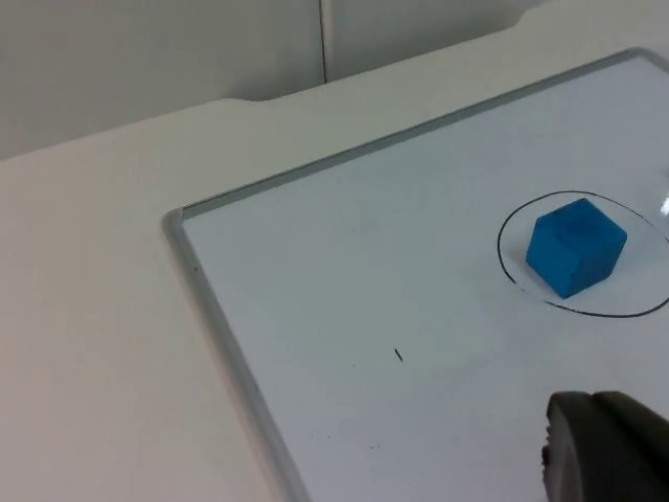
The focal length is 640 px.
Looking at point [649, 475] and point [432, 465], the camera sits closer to point [649, 475].
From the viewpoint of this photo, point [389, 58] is 81.8 cm away.
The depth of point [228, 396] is 47.3 cm.
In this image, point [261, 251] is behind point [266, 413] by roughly 10.9 cm.
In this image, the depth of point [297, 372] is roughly 48.3 cm.
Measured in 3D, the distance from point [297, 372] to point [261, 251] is 13.3 cm.
